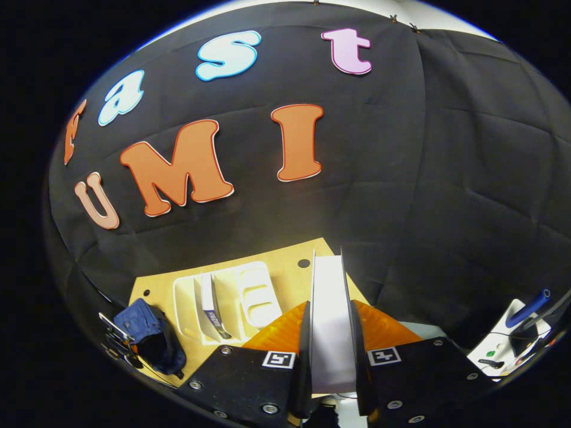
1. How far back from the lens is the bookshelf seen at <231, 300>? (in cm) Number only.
66.2
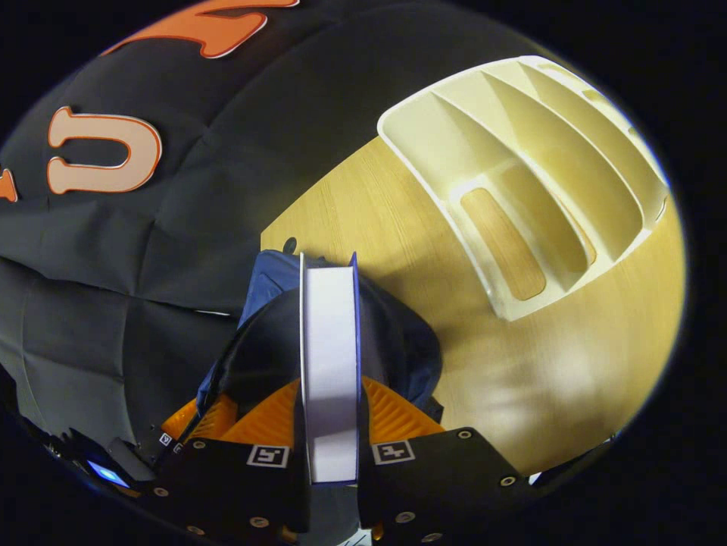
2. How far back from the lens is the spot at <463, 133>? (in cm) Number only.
23.5
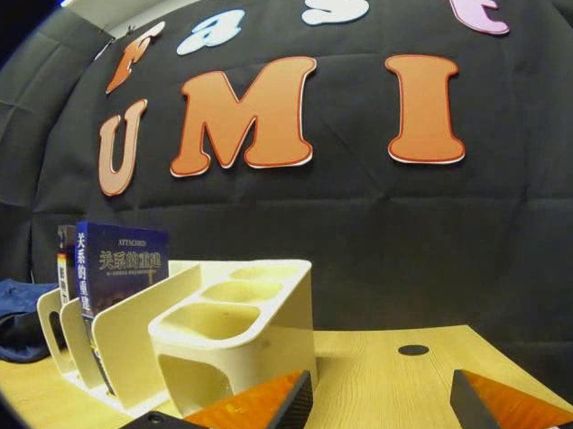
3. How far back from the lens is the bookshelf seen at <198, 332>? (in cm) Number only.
28.3
